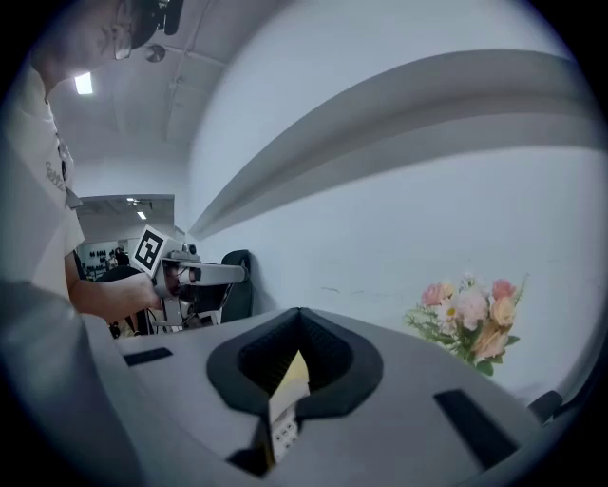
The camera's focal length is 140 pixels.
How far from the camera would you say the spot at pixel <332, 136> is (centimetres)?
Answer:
40.8cm
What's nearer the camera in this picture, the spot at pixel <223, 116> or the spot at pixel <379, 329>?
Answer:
the spot at pixel <379, 329>
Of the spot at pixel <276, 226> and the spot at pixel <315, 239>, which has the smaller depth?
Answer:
the spot at pixel <315, 239>
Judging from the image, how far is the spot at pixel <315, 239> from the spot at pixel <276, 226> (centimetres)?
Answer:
23.2cm
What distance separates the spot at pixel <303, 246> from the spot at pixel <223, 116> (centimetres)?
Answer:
105.7cm
